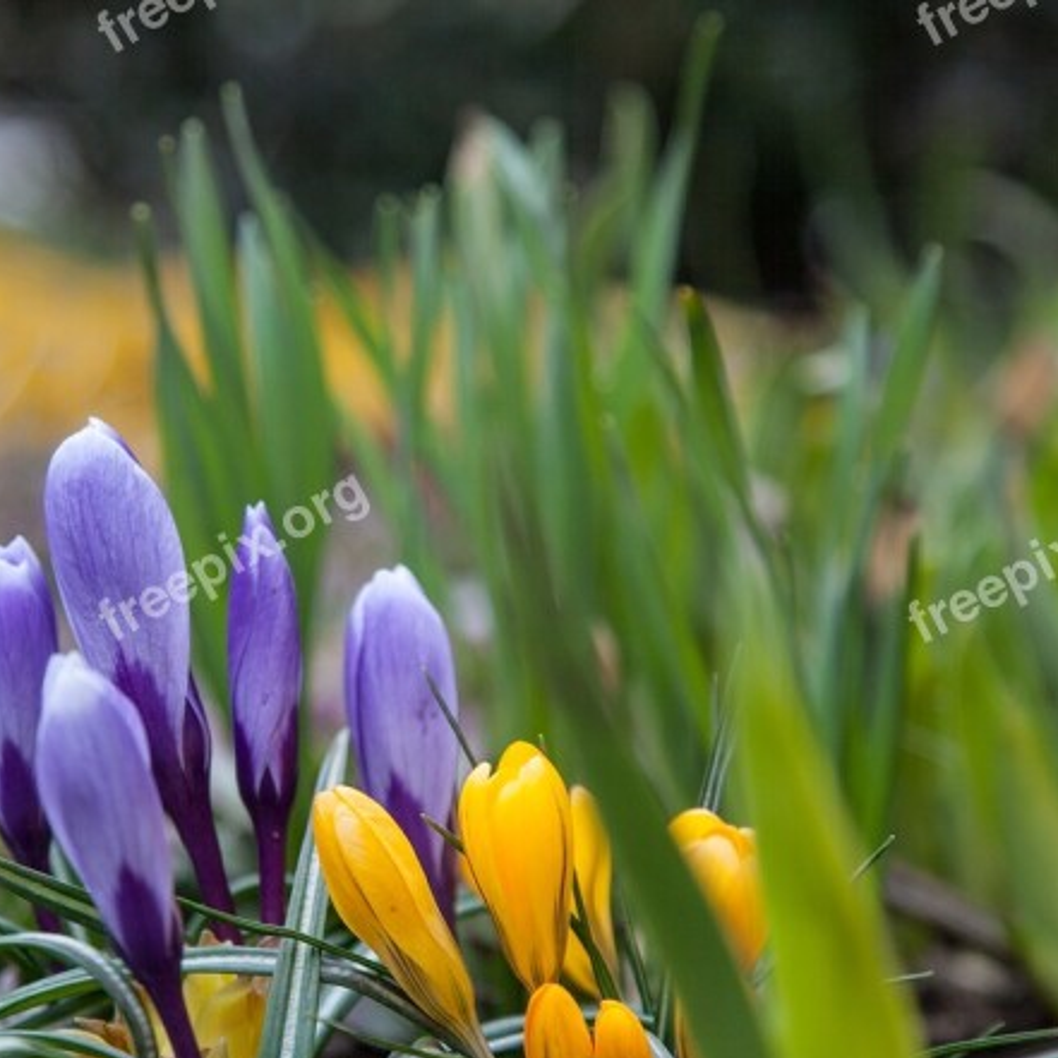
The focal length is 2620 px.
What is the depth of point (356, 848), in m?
0.414
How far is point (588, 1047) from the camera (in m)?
0.414
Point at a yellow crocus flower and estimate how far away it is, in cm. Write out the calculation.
Pixel: (394, 908)
Edges: (327, 790), (483, 1052)
Span in pixels = √((483 − 327)² + (1052 − 790)²) = 305 px
Physical span ≈ 4.9 cm
Depth = focal length × physical span / span in pixels = 2620 × 4.9 / 305 = 42.1 cm
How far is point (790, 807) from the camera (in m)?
0.341
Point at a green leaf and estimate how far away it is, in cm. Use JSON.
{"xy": [293, 1011], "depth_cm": 42.2}
